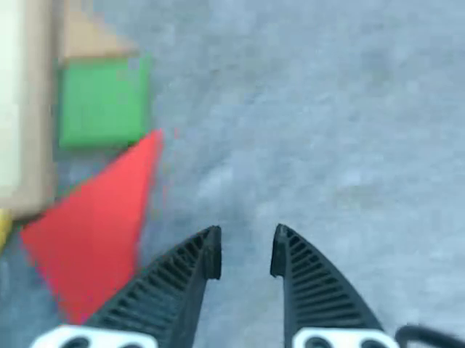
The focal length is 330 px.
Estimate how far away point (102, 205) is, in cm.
13.5
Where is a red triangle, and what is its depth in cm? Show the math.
Pixel: (94, 246)
Edge pixels: (82, 183), (136, 254)
Size in the image = sqrt((136 - 82)^2 + (254 - 183)^2) = 89 px
Real size: about 3.8 cm
Distance = focal length * real size / size in the image = 330 * 3.8 / 89 = 14.1 cm
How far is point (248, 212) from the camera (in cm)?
14.4
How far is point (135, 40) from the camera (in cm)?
15.5
